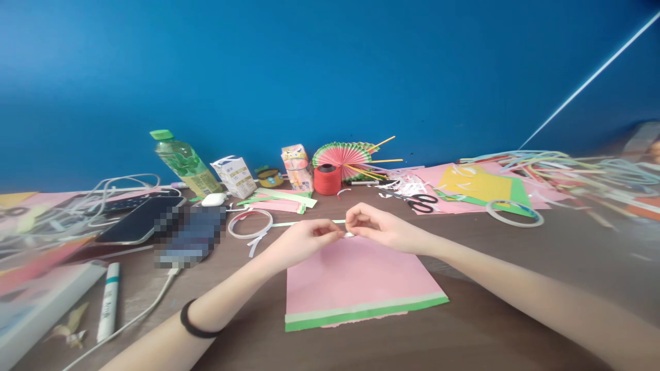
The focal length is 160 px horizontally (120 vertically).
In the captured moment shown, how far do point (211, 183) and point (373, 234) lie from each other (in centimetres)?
41.2

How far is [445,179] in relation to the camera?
1.478ft

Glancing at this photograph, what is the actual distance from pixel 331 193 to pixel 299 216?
0.364 ft

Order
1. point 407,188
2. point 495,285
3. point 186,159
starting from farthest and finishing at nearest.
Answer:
point 407,188
point 186,159
point 495,285

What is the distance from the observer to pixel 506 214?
1.144 feet

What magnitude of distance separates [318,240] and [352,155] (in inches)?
10.54

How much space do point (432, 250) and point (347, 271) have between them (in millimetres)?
129

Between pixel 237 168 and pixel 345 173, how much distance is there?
0.264 metres

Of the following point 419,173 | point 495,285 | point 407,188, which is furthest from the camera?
point 419,173

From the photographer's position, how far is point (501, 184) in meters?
0.424

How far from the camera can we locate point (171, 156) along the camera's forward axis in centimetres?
33.2

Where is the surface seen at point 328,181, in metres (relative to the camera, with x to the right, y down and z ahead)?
(0.009, -0.018, 0.387)

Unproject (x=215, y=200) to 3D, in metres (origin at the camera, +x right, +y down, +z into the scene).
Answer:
(-0.262, 0.043, 0.397)

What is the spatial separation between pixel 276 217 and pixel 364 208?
21.6 cm

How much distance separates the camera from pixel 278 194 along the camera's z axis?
40.9 centimetres

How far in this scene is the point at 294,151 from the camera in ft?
1.385

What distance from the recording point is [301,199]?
394 millimetres

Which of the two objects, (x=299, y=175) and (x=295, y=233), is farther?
(x=299, y=175)

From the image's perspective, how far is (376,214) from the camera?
0.736 ft

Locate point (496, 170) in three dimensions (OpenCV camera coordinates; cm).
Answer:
(49.8, -6.4, 47.5)

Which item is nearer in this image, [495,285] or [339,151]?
[495,285]

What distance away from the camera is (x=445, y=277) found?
241 millimetres
